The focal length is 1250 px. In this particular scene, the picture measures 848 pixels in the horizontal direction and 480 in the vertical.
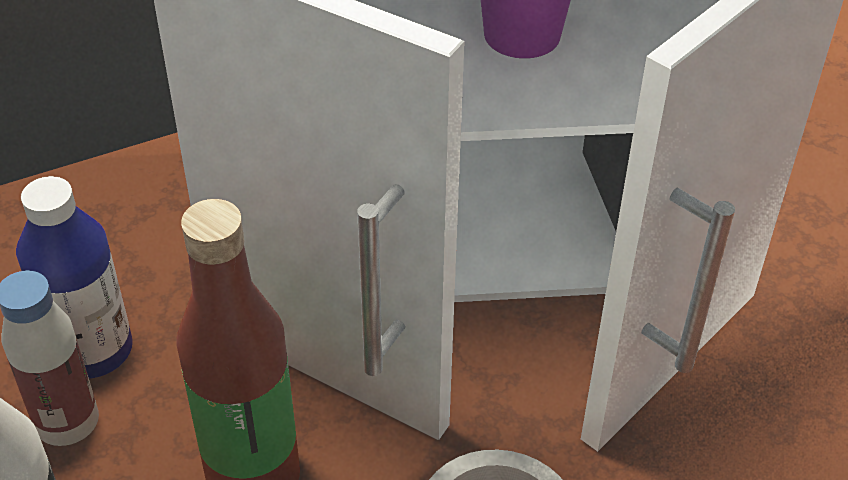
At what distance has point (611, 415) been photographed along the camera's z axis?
79.3cm

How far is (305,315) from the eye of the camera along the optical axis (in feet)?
2.638

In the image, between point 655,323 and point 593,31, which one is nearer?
point 655,323

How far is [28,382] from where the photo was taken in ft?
2.514

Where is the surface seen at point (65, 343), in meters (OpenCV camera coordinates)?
(-0.216, 0.062, 0.757)

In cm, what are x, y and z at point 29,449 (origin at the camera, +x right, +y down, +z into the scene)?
(-20.1, 10.7, 64.1)

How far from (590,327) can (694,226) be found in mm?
180

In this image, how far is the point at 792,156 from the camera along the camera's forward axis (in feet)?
2.622

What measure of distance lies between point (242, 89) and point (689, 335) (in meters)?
0.288

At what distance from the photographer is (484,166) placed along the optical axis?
98.8cm

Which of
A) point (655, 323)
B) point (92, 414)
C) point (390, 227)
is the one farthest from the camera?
point (92, 414)

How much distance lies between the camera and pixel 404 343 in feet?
2.508

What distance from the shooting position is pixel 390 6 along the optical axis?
873mm

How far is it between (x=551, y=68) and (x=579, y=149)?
185 mm

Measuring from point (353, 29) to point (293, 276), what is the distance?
8.56 inches

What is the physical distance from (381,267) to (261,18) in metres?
0.165

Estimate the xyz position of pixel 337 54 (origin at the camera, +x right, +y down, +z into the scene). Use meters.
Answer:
(-0.043, -0.093, 0.628)

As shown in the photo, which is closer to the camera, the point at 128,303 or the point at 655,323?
the point at 655,323

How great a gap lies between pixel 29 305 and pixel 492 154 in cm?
40.6

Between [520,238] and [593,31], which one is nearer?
[593,31]

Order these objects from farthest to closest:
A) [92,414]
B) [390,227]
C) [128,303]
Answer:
[128,303]
[92,414]
[390,227]

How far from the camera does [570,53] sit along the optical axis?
83.8 cm

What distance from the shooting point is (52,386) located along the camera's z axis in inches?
30.33
